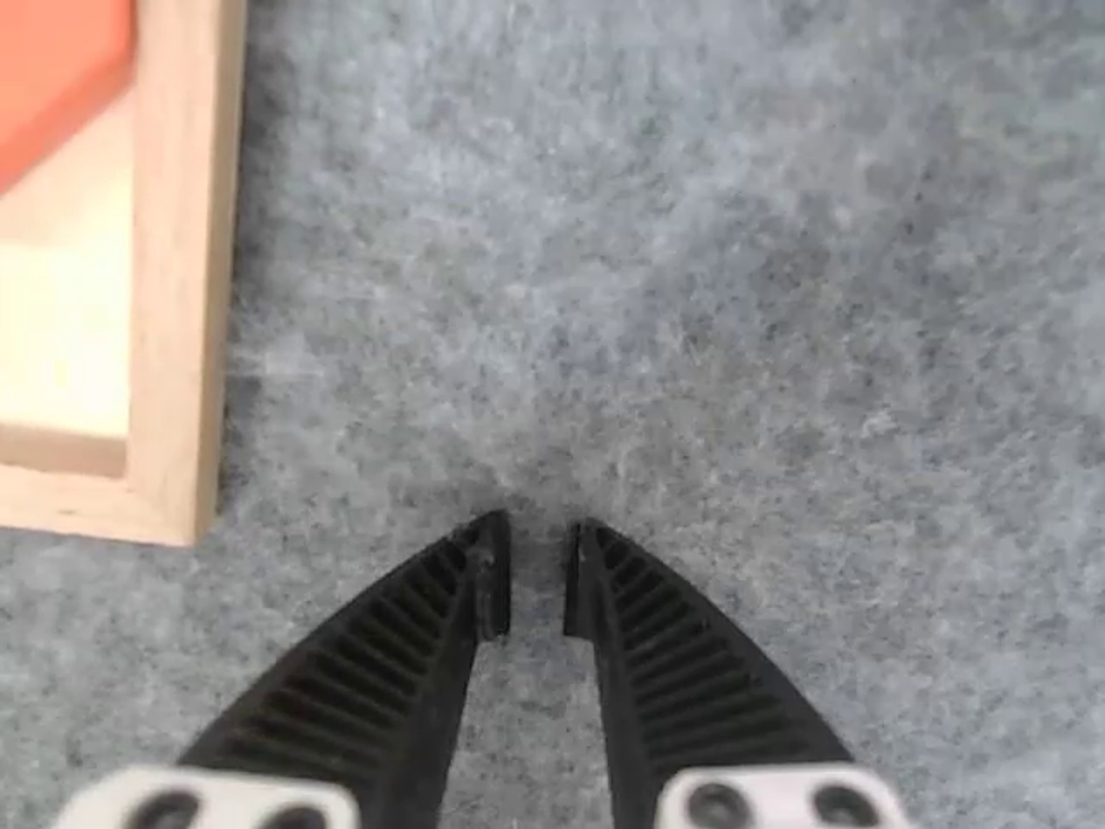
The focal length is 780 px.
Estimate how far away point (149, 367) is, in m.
0.100
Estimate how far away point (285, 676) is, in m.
0.085
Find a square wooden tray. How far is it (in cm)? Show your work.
Pixel: (116, 232)
Endpoints: (98, 534), (123, 98)
Span in pixels = √((123 - 98)² + (534 - 98)²) = 437 px
Real span ≈ 5.6 cm
Distance from the camera = focal length · real span / span in pixels = 780 · 5.6 / 437 = 10.0 cm
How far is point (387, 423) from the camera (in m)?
0.113
